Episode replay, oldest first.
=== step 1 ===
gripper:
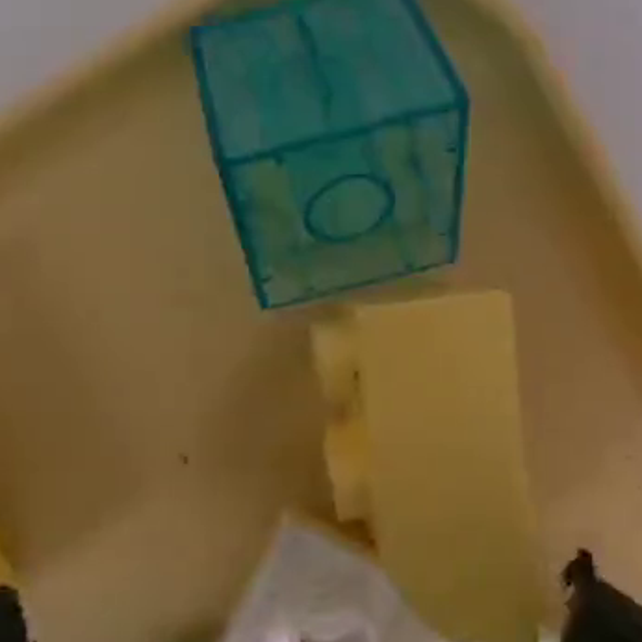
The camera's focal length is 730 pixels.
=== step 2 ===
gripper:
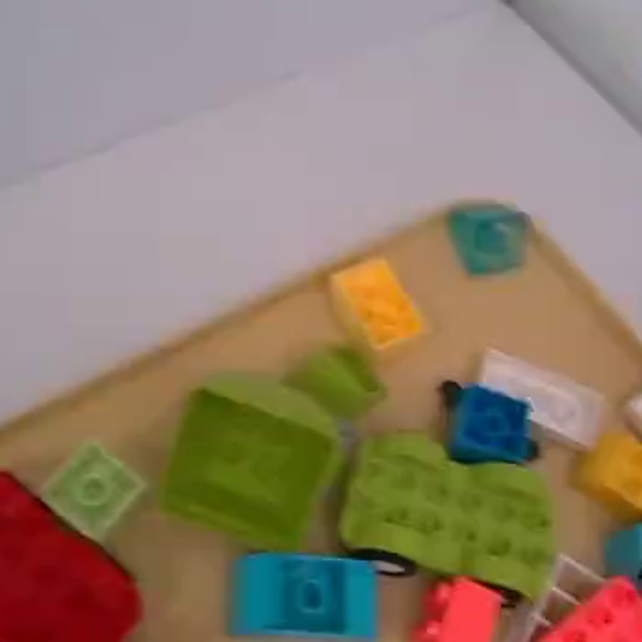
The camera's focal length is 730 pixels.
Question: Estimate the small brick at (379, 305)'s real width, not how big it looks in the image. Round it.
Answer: 4 centimeters

